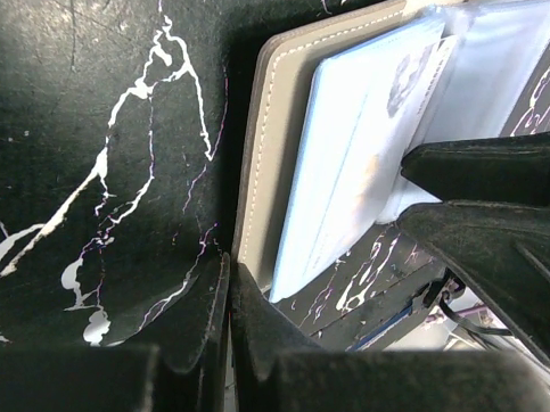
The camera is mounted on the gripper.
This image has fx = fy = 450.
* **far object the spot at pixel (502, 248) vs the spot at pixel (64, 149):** spot at pixel (502, 248)
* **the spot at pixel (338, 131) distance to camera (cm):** 12.6
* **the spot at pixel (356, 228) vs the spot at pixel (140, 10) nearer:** spot at pixel (140, 10)
